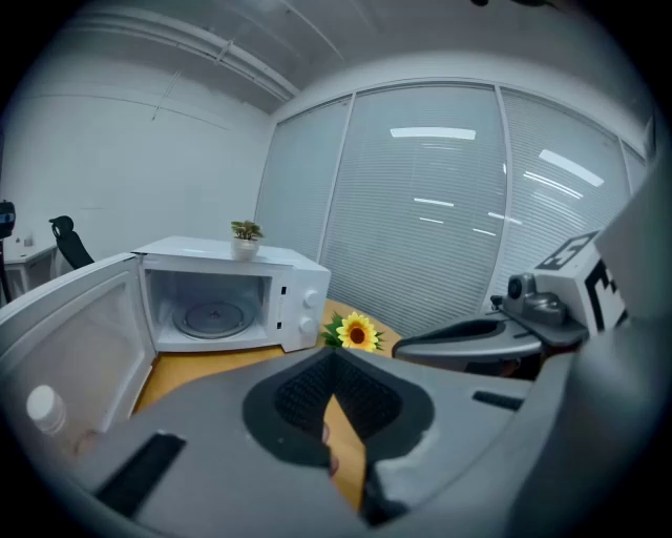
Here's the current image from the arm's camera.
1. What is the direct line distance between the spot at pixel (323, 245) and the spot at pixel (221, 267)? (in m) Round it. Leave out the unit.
0.95
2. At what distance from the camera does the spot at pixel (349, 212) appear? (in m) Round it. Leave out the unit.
1.07
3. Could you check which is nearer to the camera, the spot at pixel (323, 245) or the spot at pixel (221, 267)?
spot at pixel (221, 267)
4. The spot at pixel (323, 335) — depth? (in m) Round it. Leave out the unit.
0.34
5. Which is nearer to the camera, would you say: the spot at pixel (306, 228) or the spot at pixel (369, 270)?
spot at pixel (369, 270)
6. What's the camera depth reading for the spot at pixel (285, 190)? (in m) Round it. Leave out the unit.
1.45
